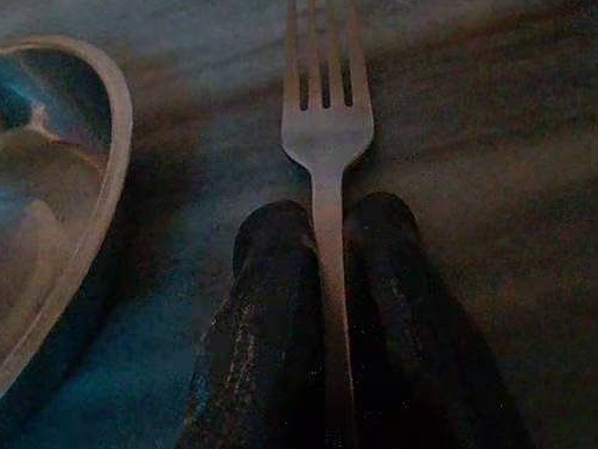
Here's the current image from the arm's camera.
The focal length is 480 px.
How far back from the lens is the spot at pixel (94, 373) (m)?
0.097 meters
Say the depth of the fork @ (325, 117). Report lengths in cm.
12.7 centimeters
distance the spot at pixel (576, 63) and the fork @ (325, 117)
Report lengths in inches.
2.4 inches
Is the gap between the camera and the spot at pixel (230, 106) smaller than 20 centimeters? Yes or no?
yes
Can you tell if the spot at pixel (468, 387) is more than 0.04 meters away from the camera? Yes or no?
yes
